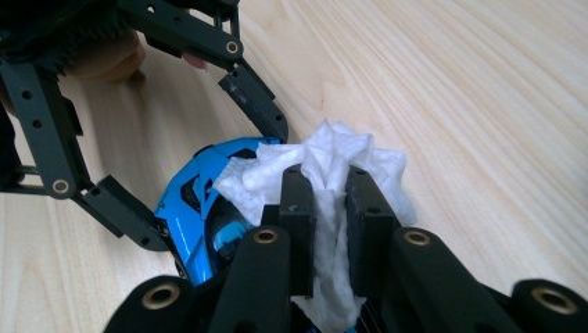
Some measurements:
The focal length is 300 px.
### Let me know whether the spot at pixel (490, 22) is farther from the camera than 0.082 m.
yes

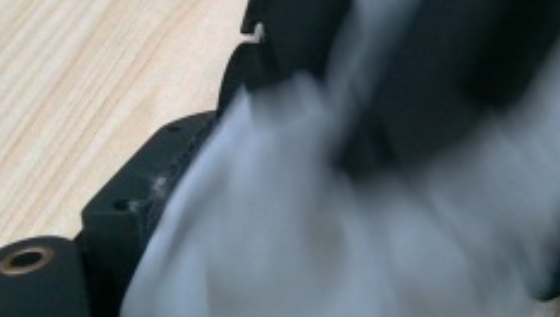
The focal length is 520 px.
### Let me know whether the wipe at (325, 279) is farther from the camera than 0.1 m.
no

